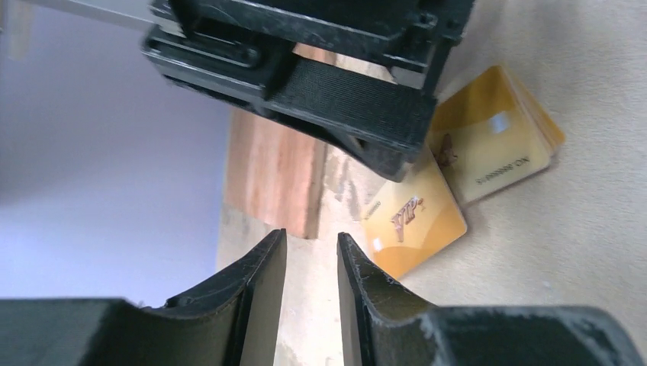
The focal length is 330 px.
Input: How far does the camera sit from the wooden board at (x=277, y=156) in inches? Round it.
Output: 13in
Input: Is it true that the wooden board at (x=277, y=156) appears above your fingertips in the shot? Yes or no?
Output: yes
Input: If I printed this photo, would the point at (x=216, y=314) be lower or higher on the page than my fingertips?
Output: lower
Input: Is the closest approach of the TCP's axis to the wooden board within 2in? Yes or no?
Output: no
